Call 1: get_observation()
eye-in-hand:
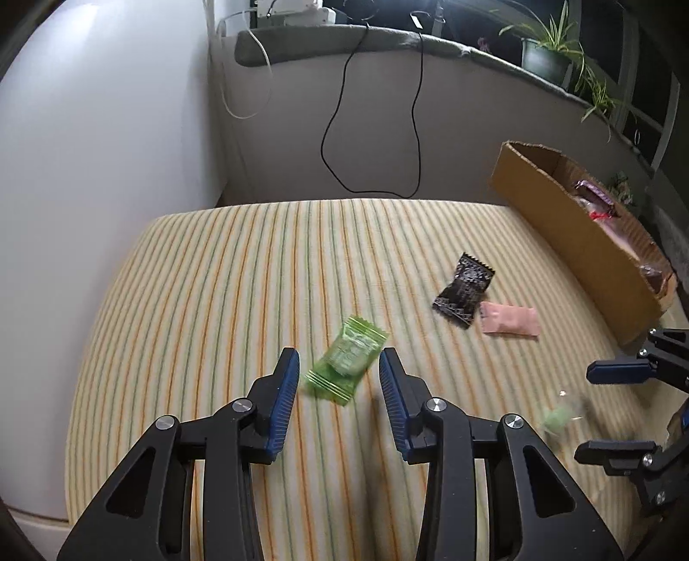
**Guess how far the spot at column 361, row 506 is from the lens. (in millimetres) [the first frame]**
roughly 88mm

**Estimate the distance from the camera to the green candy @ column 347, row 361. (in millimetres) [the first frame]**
roughly 135mm

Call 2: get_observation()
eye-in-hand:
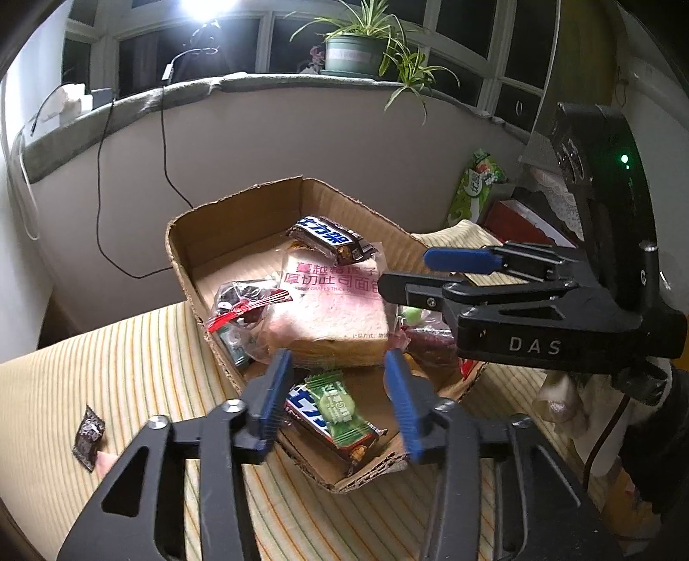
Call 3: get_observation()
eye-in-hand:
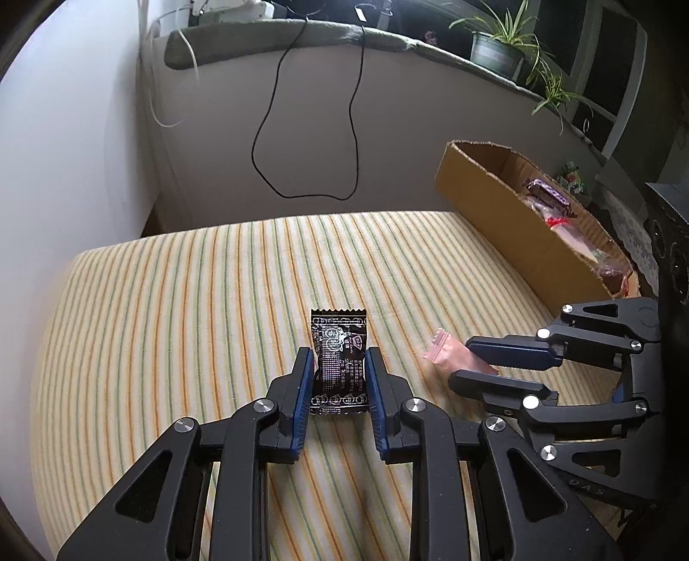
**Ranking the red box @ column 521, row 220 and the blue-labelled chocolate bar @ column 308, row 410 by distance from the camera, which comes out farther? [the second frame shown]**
the red box

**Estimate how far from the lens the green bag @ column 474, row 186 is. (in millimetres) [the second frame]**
roughly 715mm

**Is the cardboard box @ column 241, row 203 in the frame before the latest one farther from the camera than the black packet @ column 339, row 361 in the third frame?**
yes

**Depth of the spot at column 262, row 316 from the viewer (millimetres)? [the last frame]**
roughly 149mm

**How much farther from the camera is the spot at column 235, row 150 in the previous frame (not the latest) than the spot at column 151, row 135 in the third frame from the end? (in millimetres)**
198mm

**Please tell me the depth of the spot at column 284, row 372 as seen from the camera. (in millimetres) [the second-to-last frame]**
roughly 101mm

